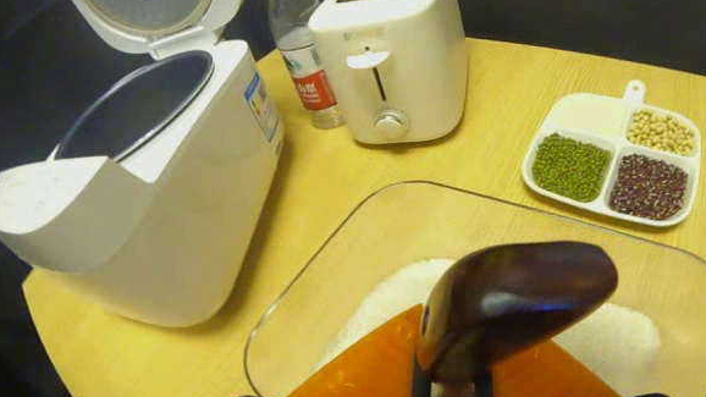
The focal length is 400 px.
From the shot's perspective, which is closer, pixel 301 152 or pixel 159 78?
pixel 159 78

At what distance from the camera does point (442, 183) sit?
0.367 meters

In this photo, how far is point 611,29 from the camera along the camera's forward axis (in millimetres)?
431

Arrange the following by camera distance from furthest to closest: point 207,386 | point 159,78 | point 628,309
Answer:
point 159,78 → point 207,386 → point 628,309

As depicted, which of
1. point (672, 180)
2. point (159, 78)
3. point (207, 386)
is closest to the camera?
point (672, 180)

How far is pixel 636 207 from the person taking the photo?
0.260 meters

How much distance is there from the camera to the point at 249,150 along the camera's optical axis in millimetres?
357

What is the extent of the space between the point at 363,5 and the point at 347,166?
0.633 feet

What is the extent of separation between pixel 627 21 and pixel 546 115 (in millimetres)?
257

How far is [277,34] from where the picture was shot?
1.229ft

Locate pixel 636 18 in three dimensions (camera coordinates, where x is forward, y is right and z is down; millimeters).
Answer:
(391, 393, -285)

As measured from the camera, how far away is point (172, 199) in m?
0.259

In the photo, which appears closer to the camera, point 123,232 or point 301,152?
point 123,232

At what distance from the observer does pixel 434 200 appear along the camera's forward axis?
0.354m

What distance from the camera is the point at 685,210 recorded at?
0.231 metres

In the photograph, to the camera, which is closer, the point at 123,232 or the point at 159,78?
the point at 123,232

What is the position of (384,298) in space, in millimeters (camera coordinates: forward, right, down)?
(271, 19, 81)

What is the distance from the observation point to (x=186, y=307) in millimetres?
278

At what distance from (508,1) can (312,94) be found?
35.6cm

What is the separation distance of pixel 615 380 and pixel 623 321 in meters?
0.045

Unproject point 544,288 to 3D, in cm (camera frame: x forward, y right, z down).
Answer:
(6.0, 3.2, 1.9)

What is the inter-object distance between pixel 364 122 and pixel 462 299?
0.348 metres

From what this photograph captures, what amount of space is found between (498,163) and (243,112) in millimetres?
249
